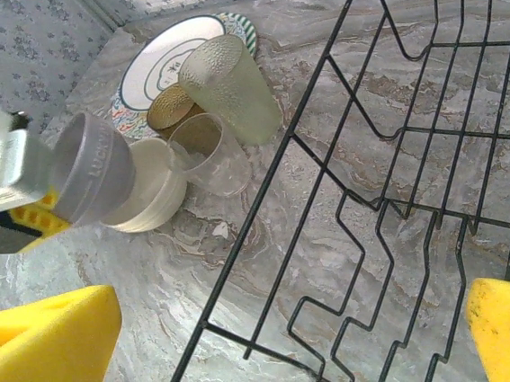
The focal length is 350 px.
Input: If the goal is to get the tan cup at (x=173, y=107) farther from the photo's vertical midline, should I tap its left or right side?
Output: Right.
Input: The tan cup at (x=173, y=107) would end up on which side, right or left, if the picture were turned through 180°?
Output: Right.
